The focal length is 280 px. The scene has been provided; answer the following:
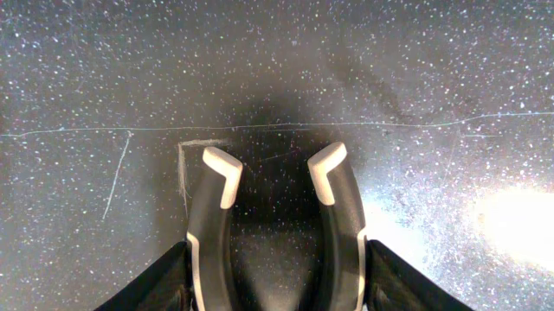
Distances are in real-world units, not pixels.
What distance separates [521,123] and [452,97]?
0.090 feet

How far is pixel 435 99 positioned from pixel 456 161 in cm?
2.3

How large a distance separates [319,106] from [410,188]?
0.144ft

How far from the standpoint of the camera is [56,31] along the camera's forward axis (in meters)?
0.09

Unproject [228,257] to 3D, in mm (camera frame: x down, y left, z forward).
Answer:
(31, 13, 86)

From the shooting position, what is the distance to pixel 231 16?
9.1 cm

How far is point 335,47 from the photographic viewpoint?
0.306 feet

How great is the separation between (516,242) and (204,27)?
13.5cm

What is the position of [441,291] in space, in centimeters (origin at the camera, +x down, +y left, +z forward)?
(3.0, -3.8, 6.2)

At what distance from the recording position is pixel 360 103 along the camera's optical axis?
9.6 centimetres

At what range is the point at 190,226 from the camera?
0.08 m

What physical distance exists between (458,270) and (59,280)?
0.14 metres

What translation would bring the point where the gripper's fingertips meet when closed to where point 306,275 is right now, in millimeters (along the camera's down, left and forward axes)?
(7, -13, 5)

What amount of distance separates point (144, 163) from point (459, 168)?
0.11m

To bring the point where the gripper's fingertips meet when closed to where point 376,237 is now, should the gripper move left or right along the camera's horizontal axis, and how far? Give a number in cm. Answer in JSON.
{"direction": "right", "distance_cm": 3.8}

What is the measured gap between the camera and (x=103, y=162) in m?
0.09

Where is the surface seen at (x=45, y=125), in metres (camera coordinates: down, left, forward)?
(-0.010, 0.075, 0.092)

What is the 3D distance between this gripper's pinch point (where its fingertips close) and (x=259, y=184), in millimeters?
26

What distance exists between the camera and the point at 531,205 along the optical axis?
0.10 meters

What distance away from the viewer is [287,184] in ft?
0.32

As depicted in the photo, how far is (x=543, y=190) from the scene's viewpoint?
10.1 cm
